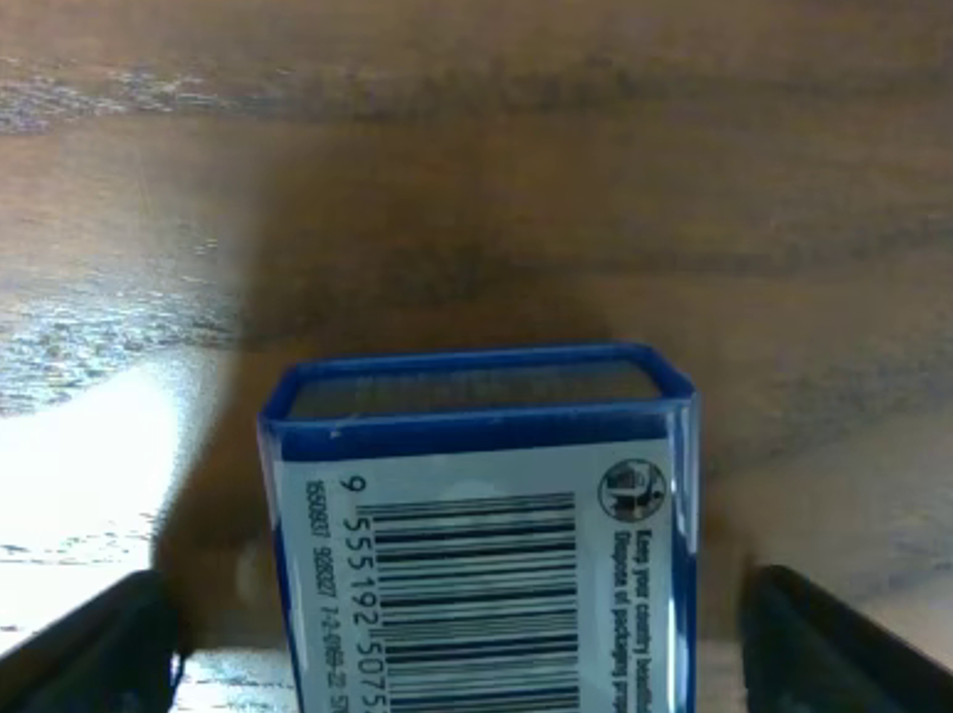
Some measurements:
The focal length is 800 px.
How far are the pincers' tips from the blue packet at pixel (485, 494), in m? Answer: 0.033
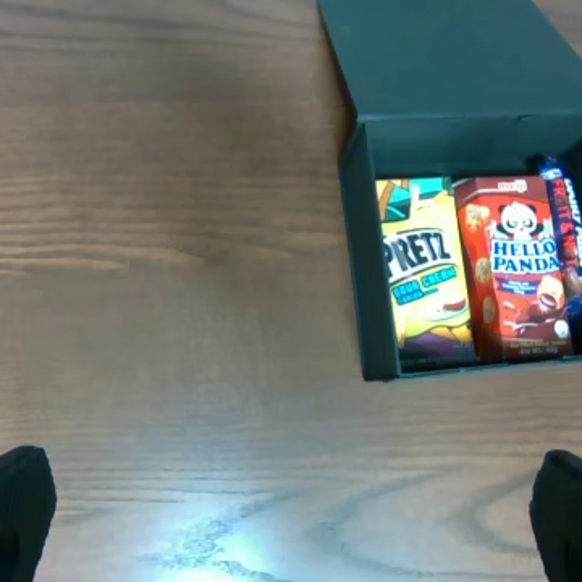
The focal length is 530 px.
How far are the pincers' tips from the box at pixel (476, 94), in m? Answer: 0.373
